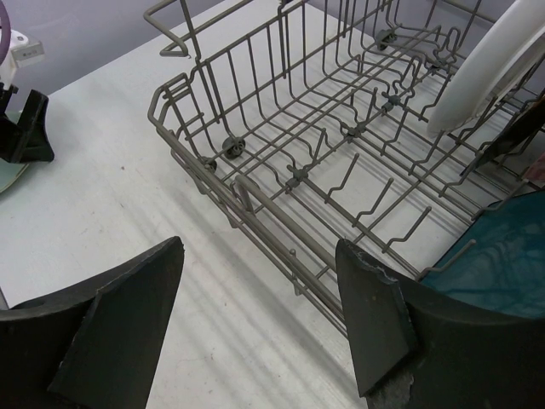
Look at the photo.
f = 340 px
If you were moving the white plate at (512, 46) instead, would you move it left or right, as the camera sees it, to put it dead centre?
Answer: Left
To centre the white plate at (512, 46), which direction would be productive to pan, left or right?
Answer: Right
